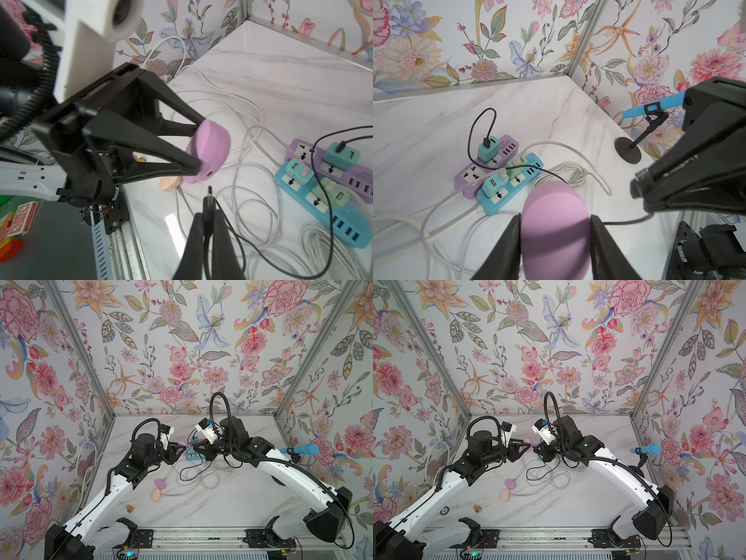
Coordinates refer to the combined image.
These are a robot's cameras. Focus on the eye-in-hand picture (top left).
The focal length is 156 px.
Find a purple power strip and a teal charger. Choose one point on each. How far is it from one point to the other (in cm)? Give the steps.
Purple power strip: pixel (361, 174), depth ≈ 28.1 cm
Teal charger: pixel (340, 155), depth ≈ 26.7 cm
Offset across the image ≈ 6.0 cm
Depth offset = 28.1 - 26.7 = 1.4 cm
Straight-line distance = √(offset across the image² + depth offset²) = √(6.0² + 1.4²) = 6.2 cm
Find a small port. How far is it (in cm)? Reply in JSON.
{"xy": [209, 174], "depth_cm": 12.7}
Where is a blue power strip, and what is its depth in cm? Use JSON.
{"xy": [347, 230], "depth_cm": 26.1}
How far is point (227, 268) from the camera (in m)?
0.06
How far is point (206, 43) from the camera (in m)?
0.69
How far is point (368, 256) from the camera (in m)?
0.26
